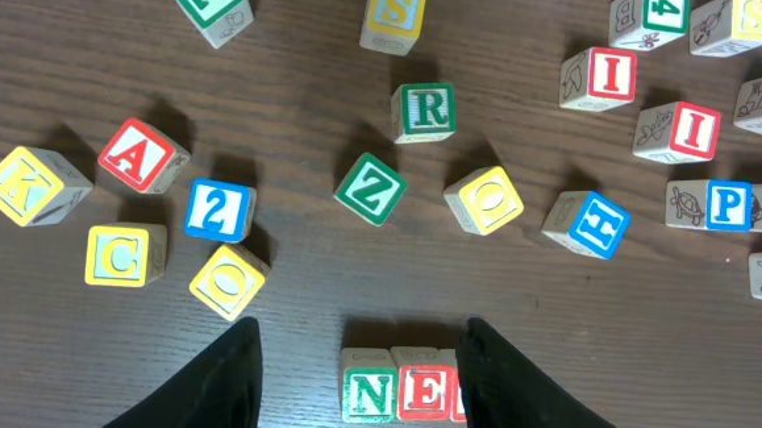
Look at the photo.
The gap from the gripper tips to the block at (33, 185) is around 0.203 meters.
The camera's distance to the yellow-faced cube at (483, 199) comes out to 0.238 meters.
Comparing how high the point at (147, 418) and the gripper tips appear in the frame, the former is lower.
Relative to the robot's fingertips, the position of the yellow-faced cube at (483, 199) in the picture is higher.
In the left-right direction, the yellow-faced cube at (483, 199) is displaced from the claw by 0.071 meters to the right.
